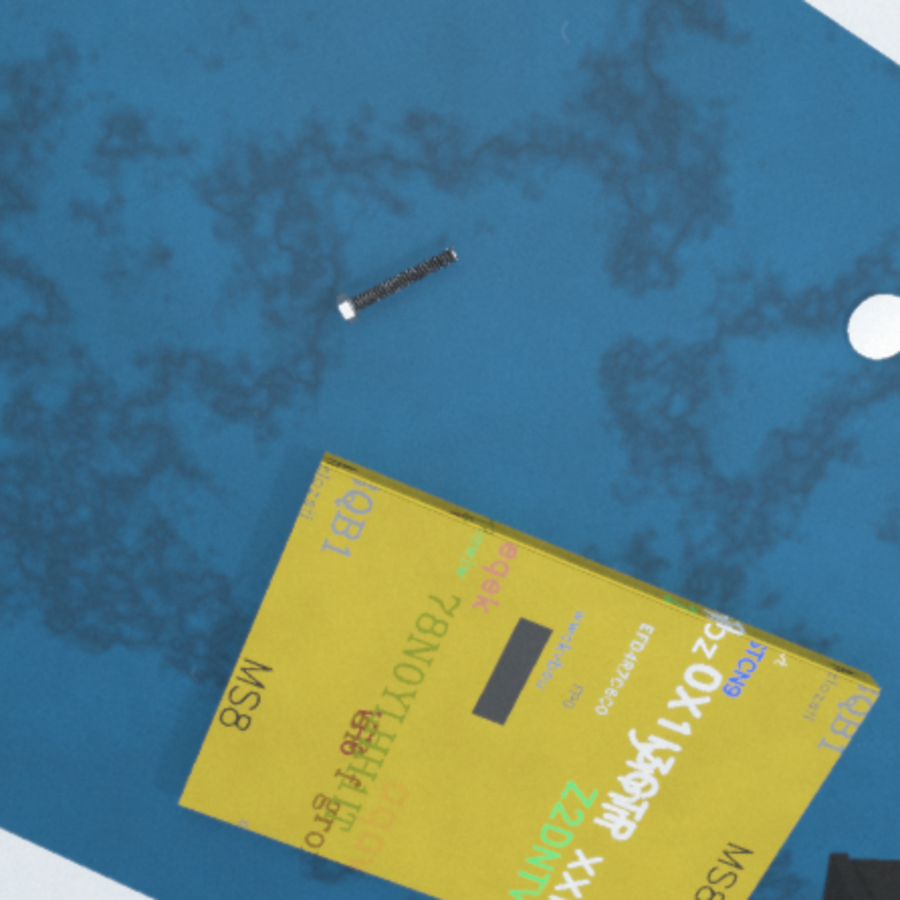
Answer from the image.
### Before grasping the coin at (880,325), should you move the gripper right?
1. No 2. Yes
2

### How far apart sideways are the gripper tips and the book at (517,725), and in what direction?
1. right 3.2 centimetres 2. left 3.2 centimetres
1

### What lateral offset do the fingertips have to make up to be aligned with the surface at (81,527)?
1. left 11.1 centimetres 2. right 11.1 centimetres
1

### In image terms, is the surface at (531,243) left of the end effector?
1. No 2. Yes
1

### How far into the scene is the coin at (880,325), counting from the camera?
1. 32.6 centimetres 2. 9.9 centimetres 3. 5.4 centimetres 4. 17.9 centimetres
1

